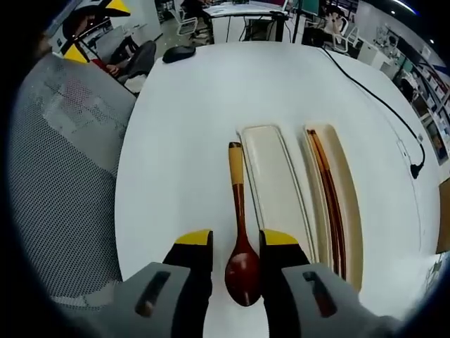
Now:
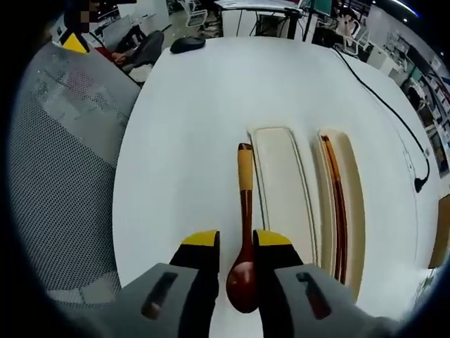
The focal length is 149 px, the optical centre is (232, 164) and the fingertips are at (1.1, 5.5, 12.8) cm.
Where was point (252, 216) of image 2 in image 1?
[245, 208]
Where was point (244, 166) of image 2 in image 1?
[235, 163]
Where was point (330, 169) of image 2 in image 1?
[318, 160]
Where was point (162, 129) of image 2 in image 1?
[158, 135]
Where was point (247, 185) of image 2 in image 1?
[239, 180]
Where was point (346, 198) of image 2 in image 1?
[337, 189]
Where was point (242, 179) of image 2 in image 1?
[234, 175]
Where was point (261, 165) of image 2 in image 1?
[251, 162]
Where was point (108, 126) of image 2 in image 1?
[107, 137]
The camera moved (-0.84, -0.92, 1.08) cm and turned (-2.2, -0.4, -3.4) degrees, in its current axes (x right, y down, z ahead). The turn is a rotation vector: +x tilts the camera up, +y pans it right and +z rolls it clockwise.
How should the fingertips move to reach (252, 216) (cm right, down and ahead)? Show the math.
In image 1: (245, 208)
Lens distortion: small
Without the rotation = (245, 208) rotated by (2.2, 0.4, 3.4) degrees = (243, 203)
Shift in y = 203 - 216 = -13 px
Pixels from centre = 203 - 164 = 39 px
Depth = (focal length * move down - pixels from centre * move ahead) / shift = (149 * (-0.92) - 39 * 1.08) / (-13) = (-137.08 - 42.12) / (-13) = -179.2 / (-13) = 13.8 cm
Right of the camera ~ 2.0 cm
Down from the camera ~ 5.0 cm
From the fingertips = (right, down, depth) - fingertips = (2.0, 5.0, 13.8) - (1.1, 5.5, 12.8) = (0.9, -0.5, 1.0) cm
Is that point where the fingertips would close? maybe
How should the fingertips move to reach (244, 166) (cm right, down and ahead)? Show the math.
In image 1: (235, 163)
Lens distortion: small
Without the rotation = (235, 163) rotated by (2.2, 0.4, 3.4) degrees = (236, 157)
Shift in y = 157 - 166 = -9 px, too small to triangulate
Estimated depth ~ 15.9 cm
Right of the camera = (x - centre x) * depth / focal length = (244 - 232) * 15.9 / 149 = 1.3 cm
Down from the camera = (y - centre y) * depth / focal length = (166 - 164) * 15.9 / 149 = 0.2 cm
From the fingertips = (right, down, depth) - fingertips = (1.3, 0.2, 15.9) - (1.1, 5.5, 12.8) = (0.2, -5.3, 3.1) cm
Is that point where the fingertips would close? no
